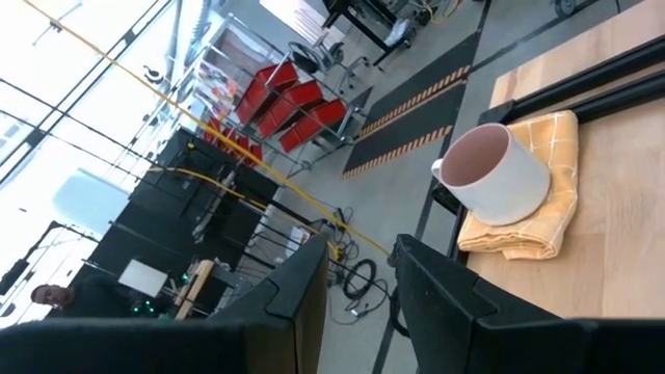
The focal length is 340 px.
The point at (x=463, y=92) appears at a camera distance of 2.34 meters.
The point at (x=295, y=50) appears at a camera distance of 3.65 meters.
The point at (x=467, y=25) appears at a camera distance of 2.88 meters.
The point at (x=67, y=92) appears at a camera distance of 3.08 meters.
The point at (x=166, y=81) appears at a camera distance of 3.57 meters.
